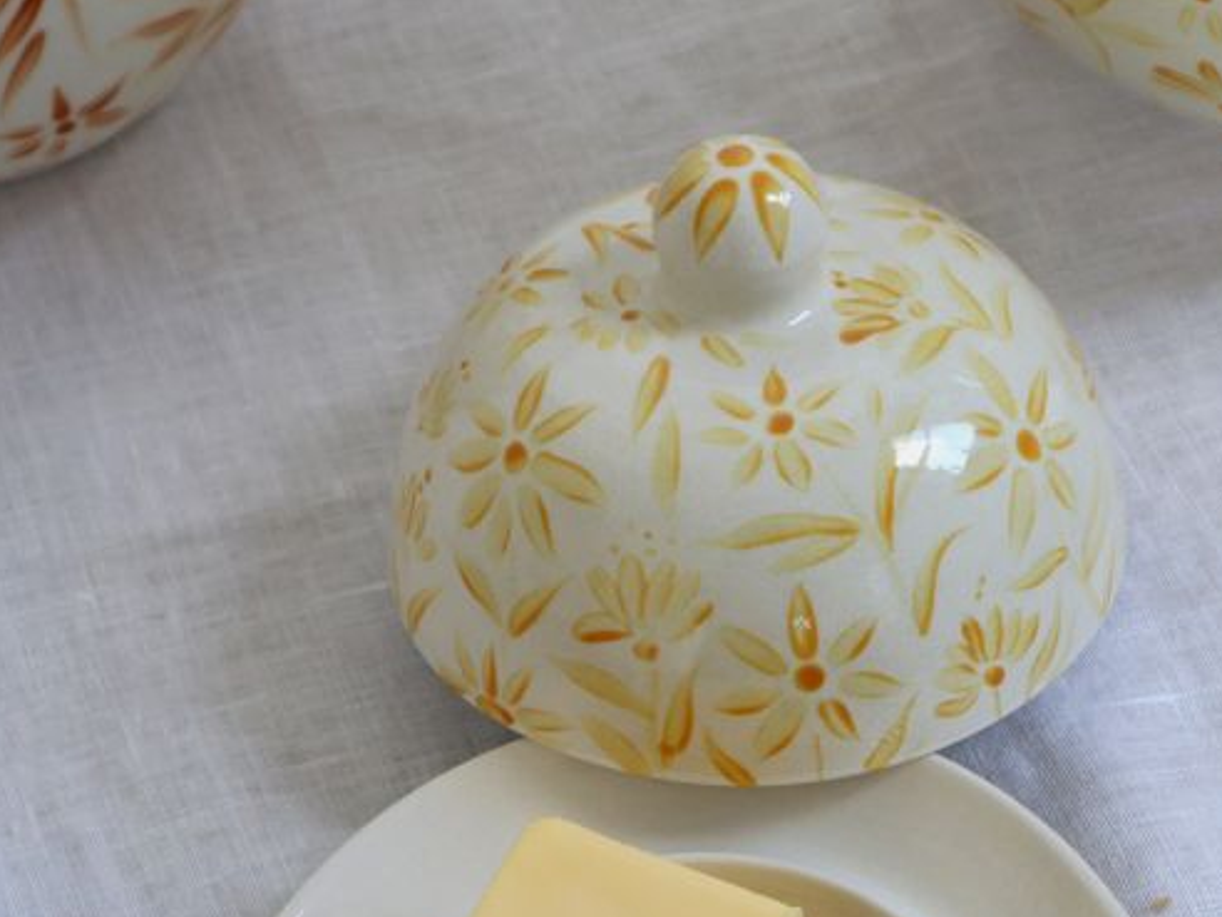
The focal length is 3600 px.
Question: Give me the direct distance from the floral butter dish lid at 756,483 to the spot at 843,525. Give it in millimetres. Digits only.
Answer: 16

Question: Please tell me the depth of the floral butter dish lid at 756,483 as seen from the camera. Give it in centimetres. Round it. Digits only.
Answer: 60

